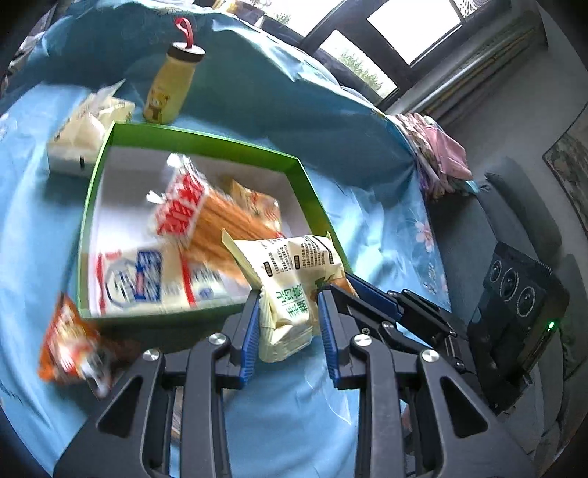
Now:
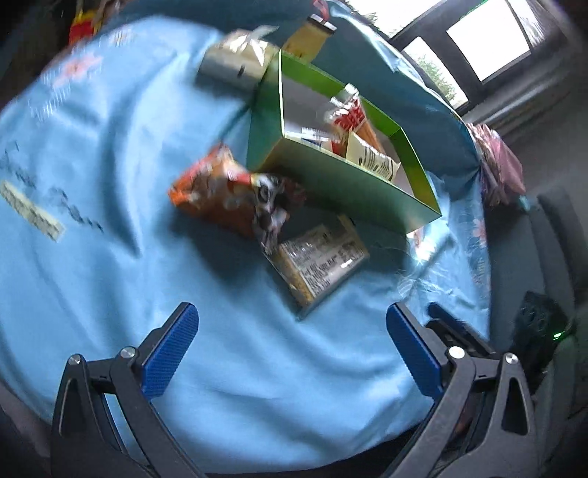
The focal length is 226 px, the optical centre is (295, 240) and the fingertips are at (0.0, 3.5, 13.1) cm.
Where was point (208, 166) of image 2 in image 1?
[52, 344]
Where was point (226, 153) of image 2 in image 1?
[62, 320]
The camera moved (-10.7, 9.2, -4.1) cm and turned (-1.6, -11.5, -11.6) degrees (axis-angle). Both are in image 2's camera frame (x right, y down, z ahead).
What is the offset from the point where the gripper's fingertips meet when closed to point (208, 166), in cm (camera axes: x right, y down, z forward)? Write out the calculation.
Match in image 1: (52, 344)
Lens distortion: too large to triangulate
Estimated depth ≈ 15.4 cm
Right of the camera ≈ -6.6 cm
Down from the camera ≈ -5.6 cm
From the fingertips = (right, down, depth) - fingertips = (-6.6, -5.6, 15.4) - (0.0, 3.5, 13.1) = (-6.6, -9.1, 2.3) cm
Would the fingertips close on that exact spot? no
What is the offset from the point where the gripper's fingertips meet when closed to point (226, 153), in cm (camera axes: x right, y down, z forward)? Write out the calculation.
Match in image 1: (62, 320)
Lens distortion: too large to triangulate
Estimated depth ≈ 17.1 cm
Right of the camera ≈ -5.7 cm
Down from the camera ≈ -7.2 cm
From the fingertips = (right, down, depth) - fingertips = (-5.7, -7.2, 17.1) - (0.0, 3.5, 13.1) = (-5.7, -10.7, 4.0) cm
Would the fingertips close on that exact spot? no
